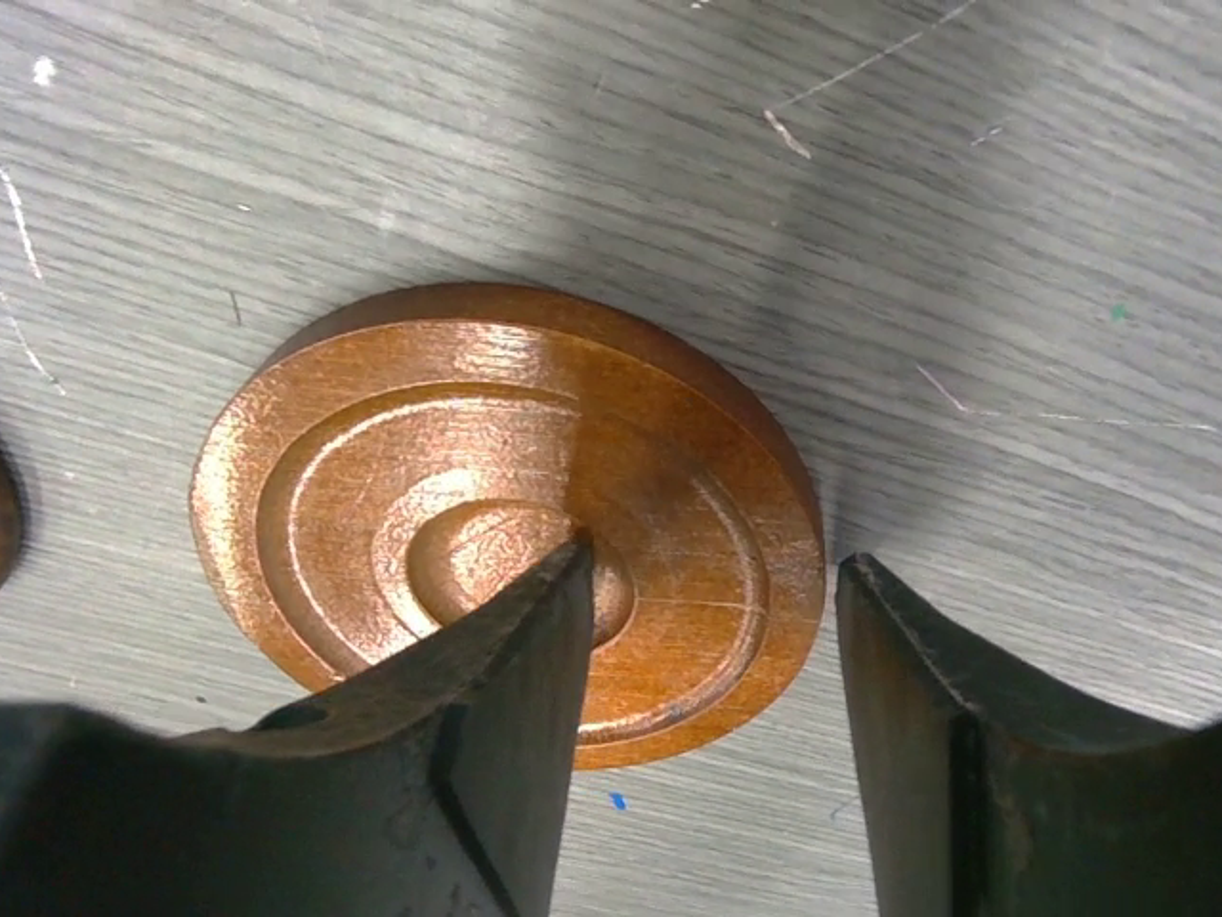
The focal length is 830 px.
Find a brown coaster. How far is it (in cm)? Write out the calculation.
Position in the image: (478, 419)
Edges: (214, 426), (821, 603)
Size in pixels = √((821 − 214)² + (603 − 426)²) = 632 px
True size ≈ 10.3 cm
Depth = focal length × true size / size in pixels = 830 × 10.3 / 632 = 13.5 cm
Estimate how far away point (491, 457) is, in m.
0.13
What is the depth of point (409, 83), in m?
0.10
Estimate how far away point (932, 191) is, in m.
0.11
